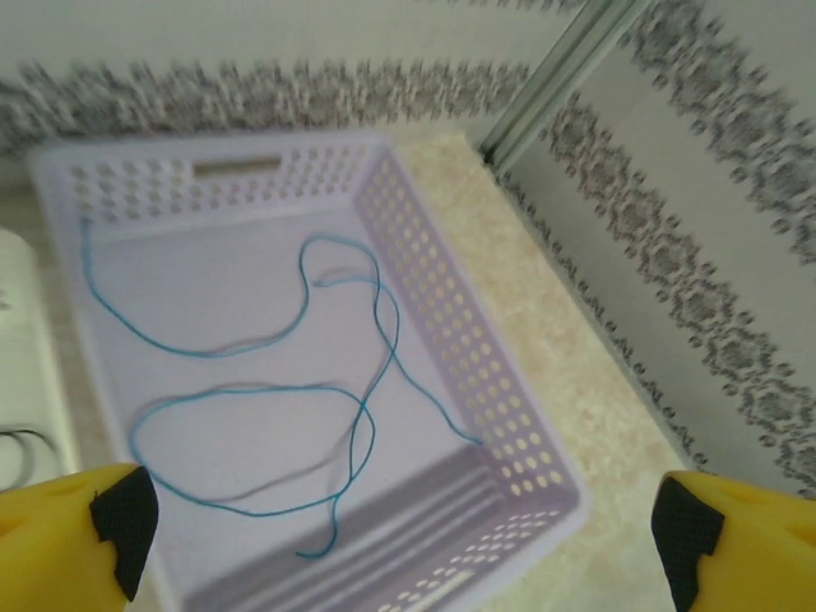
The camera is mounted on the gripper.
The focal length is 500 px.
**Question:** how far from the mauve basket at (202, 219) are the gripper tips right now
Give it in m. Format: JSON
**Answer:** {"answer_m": 0.357}

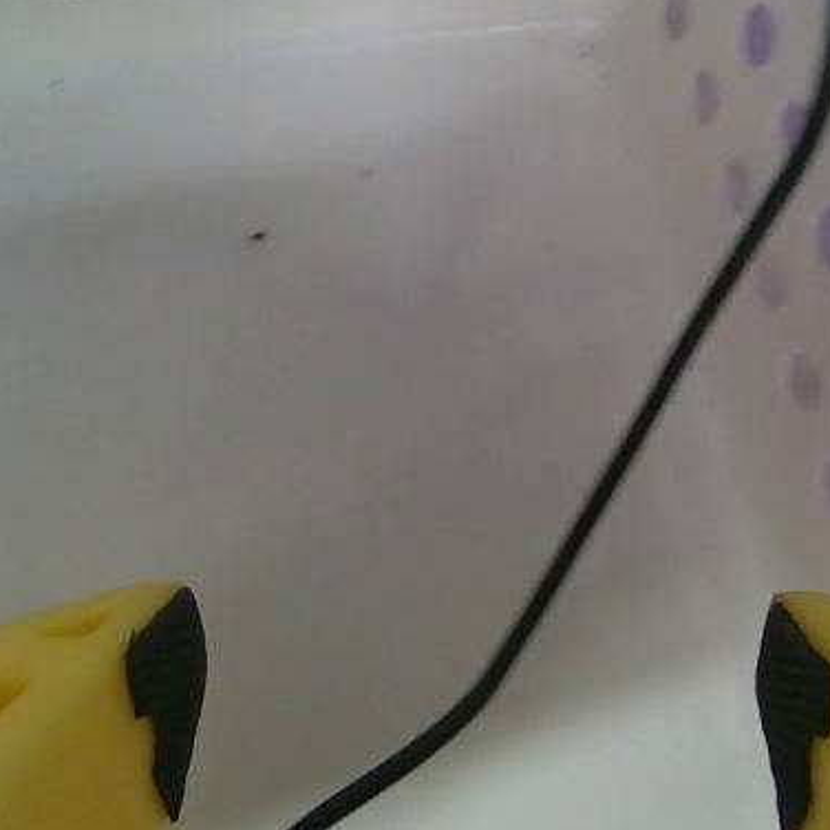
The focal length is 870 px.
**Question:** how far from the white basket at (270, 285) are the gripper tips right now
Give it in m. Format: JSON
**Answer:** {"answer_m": 0.059}

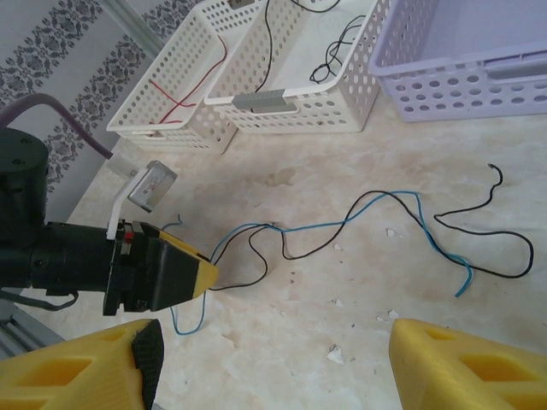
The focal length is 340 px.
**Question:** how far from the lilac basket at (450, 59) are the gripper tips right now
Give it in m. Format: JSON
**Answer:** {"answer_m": 0.262}

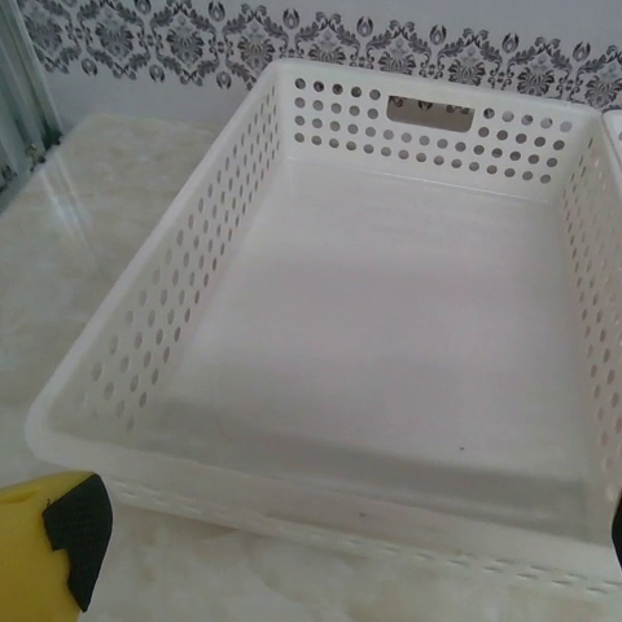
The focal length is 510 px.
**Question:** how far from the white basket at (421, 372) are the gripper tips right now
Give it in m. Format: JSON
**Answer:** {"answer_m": 0.215}

